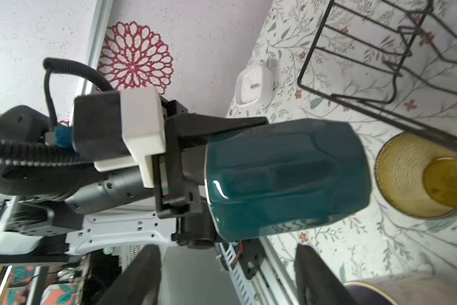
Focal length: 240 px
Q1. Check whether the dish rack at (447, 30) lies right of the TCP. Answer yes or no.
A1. yes

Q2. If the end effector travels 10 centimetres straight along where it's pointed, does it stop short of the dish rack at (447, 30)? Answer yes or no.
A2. yes

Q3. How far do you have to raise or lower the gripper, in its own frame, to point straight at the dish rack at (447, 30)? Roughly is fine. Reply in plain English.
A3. Measured in the wrist cam image, the dish rack at (447, 30)'s vertical distance from the end effector's aim line is 5 centimetres up.

